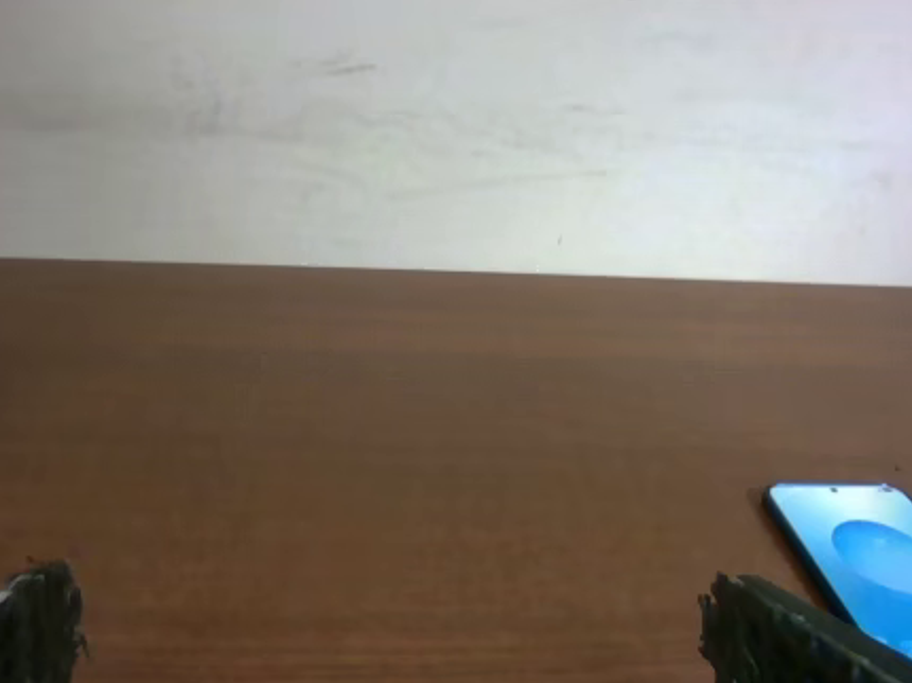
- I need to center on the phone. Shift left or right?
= right
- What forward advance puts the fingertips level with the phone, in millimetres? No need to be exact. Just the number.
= 165
